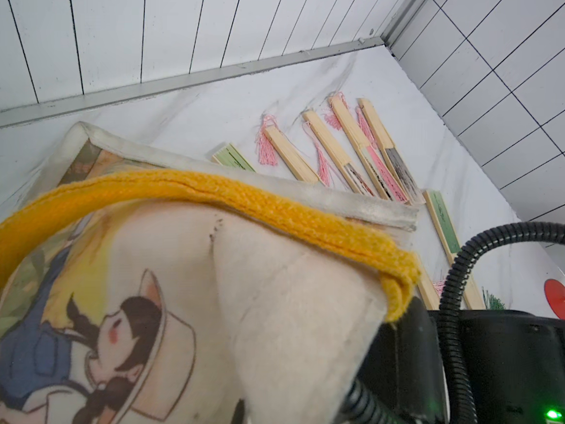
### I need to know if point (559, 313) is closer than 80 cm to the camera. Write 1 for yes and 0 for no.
1

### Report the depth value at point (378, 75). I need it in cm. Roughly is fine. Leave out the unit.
68

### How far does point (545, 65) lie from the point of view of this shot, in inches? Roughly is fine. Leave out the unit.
25

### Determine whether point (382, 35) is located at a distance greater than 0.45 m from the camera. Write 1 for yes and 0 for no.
1

